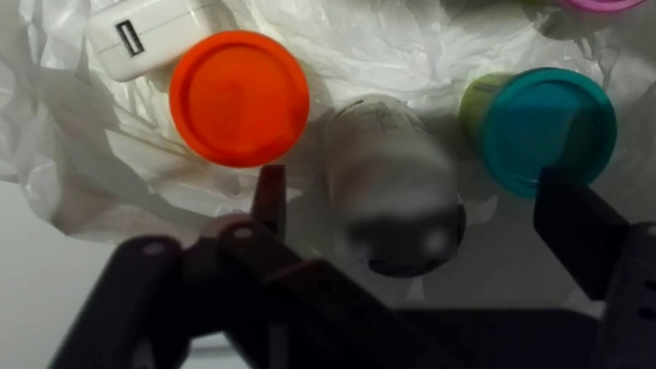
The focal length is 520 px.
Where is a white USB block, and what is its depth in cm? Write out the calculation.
Position in the image: (154, 26)
Opposite edges: (96, 55), (209, 3)
Apparent size = √((209 − 96)² + (55 − 3)²) = 124 px
True size ≈ 4.6 cm
Distance = focal length × true size ÷ apparent size = 520 × 4.6 ÷ 124 = 19.3 cm
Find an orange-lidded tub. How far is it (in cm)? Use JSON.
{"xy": [240, 98], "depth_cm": 19.4}
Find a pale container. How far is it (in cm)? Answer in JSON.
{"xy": [385, 162], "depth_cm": 17.0}
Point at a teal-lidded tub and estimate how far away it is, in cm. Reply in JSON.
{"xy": [544, 130], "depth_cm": 20.1}
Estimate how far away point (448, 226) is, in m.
0.170
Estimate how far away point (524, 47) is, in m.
0.243
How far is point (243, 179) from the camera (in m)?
0.212
